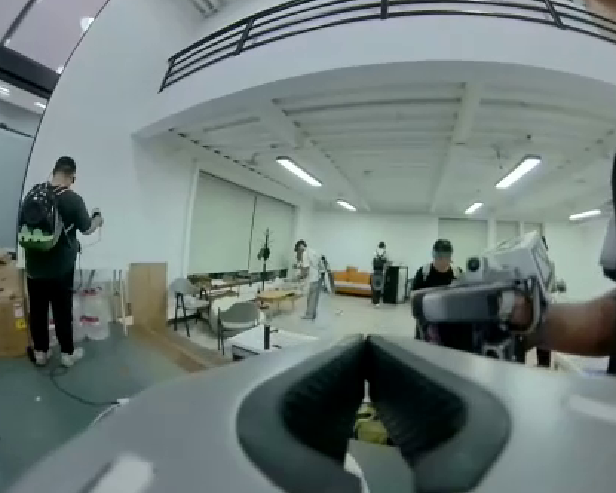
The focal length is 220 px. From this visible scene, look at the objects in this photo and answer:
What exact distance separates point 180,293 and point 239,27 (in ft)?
11.89

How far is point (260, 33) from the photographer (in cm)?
182.5

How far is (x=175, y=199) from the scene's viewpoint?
3423mm

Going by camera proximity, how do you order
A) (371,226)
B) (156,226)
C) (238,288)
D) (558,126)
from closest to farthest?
(558,126) → (156,226) → (238,288) → (371,226)

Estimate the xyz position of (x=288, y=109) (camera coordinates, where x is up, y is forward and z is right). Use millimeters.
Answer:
(1472, 2200, -262)

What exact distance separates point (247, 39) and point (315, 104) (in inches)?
44.61

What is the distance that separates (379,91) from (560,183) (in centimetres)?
393.3

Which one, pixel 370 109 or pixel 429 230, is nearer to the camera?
pixel 370 109

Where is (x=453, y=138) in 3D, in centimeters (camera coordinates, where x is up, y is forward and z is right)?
(120.1, 196.7, 158.1)

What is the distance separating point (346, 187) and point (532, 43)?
4.45m

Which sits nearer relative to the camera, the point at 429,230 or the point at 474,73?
the point at 474,73

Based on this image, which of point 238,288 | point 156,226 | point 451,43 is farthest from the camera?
point 238,288

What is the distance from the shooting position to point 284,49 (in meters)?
1.42

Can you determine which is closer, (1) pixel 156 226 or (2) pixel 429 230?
(1) pixel 156 226

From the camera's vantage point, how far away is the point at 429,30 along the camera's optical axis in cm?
91.2

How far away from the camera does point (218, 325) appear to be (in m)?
2.82

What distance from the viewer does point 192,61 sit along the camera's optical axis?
2358 mm

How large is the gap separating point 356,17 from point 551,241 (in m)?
7.07

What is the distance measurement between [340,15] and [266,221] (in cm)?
476.2

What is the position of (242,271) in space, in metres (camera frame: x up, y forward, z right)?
(-0.565, 5.212, -1.495)

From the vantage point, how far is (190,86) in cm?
196.8

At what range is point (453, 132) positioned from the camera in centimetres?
194.7

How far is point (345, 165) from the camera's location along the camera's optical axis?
12.251ft
